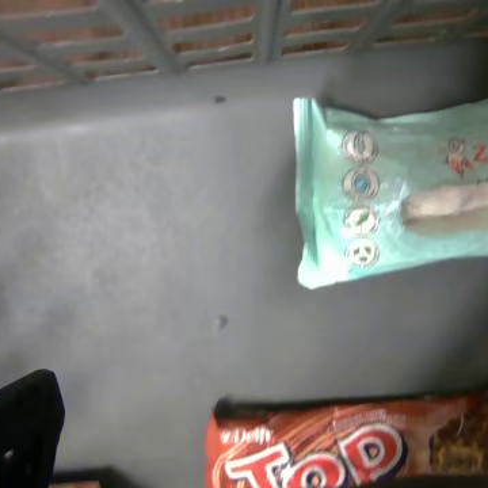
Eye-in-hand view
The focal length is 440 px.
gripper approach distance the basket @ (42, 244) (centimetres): 11
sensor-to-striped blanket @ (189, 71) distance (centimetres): not found
